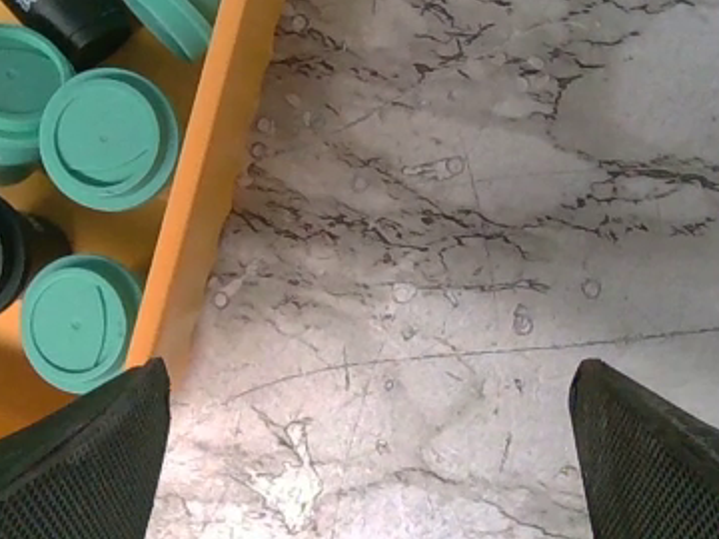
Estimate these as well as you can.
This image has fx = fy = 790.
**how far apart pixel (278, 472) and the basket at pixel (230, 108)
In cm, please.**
Around 11.4 centimeters.

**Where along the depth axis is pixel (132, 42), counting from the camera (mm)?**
About 245 millimeters from the camera.

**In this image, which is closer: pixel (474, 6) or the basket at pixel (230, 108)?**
the basket at pixel (230, 108)

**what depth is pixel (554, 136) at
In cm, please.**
Looks like 22.9 centimeters.

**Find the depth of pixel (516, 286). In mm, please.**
Looks like 231 millimeters.

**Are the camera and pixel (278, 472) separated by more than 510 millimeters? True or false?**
False.

